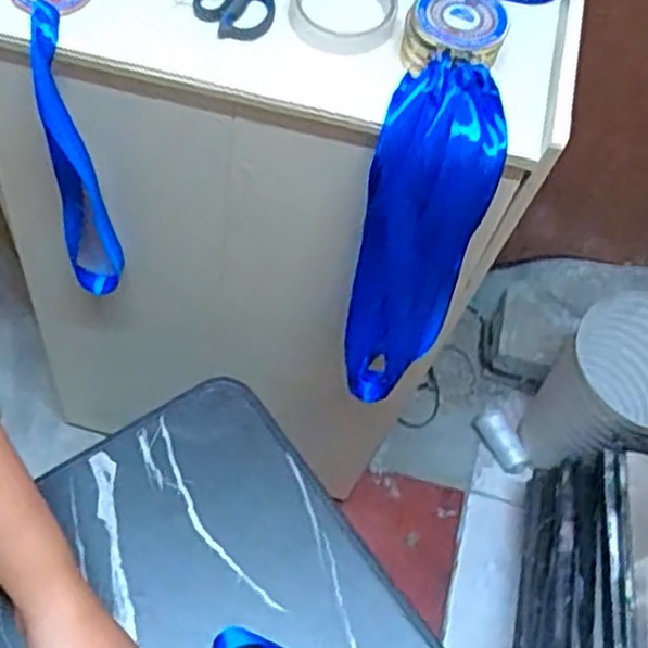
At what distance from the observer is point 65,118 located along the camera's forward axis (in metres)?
0.725

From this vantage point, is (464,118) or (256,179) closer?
(464,118)

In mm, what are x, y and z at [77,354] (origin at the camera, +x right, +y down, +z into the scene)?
(-370, 46, 1176)

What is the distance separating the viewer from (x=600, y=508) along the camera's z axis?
115.2 centimetres

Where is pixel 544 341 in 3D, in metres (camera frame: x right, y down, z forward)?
(0.385, 0.034, 1.505)

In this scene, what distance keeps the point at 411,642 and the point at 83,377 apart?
2.599ft

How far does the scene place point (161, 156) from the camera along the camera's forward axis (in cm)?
86.1

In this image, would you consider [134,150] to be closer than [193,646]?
No

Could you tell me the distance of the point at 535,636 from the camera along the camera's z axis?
119.3cm

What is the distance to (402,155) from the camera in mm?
694

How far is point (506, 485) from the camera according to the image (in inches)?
56.63

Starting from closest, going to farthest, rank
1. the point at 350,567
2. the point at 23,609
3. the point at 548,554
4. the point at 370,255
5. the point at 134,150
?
the point at 23,609
the point at 350,567
the point at 370,255
the point at 134,150
the point at 548,554

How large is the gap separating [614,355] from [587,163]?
14.41 inches

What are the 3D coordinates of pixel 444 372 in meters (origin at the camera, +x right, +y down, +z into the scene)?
(0.224, 0.095, 1.582)

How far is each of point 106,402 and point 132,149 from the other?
0.534m

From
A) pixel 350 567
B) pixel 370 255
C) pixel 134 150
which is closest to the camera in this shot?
pixel 350 567

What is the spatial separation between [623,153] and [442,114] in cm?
82.2

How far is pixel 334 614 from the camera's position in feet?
1.936

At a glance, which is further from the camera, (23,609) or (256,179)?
(256,179)

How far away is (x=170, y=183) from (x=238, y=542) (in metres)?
0.443

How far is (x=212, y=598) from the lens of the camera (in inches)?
22.81

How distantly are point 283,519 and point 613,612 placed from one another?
62.8 cm

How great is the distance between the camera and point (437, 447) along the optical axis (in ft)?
4.815
